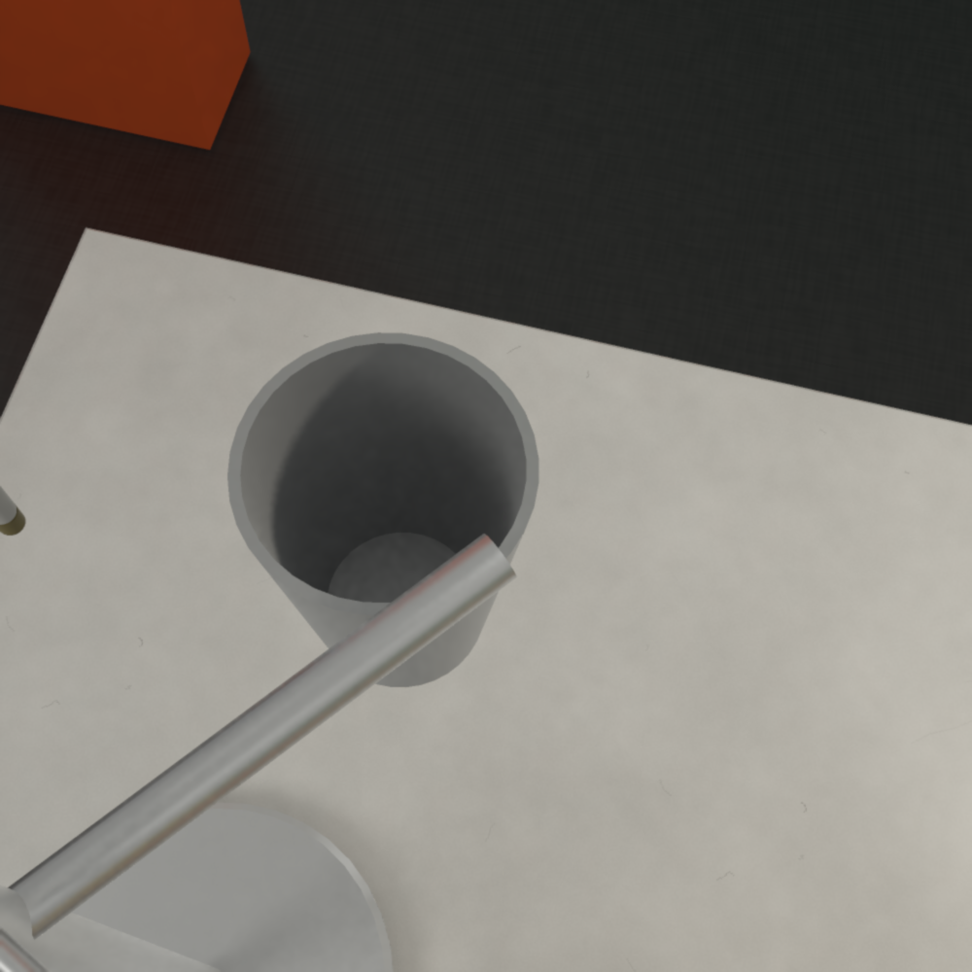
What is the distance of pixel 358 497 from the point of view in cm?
37.9

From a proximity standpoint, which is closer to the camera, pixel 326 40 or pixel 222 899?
pixel 222 899

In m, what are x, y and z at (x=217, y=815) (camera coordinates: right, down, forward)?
(-0.107, 0.130, 0.518)

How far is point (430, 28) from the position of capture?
1.528 m

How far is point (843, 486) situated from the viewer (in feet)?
1.956

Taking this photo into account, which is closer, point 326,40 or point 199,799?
point 199,799

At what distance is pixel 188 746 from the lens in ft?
1.781

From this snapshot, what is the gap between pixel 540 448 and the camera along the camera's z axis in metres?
0.601

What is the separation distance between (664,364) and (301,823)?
0.268 meters

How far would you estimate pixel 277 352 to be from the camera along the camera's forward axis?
2.030 ft

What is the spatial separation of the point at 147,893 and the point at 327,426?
255 millimetres

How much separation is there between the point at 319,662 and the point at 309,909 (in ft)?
0.854

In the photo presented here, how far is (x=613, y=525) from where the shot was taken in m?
0.586

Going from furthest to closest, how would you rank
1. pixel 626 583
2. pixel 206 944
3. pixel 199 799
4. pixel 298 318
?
pixel 298 318 → pixel 626 583 → pixel 206 944 → pixel 199 799

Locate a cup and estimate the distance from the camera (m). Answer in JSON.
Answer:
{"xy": [381, 481], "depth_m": 0.376}

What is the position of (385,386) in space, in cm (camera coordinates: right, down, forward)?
(-2.6, -2.6, 33.5)

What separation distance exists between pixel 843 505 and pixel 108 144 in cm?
110.9

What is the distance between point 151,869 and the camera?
0.509 metres
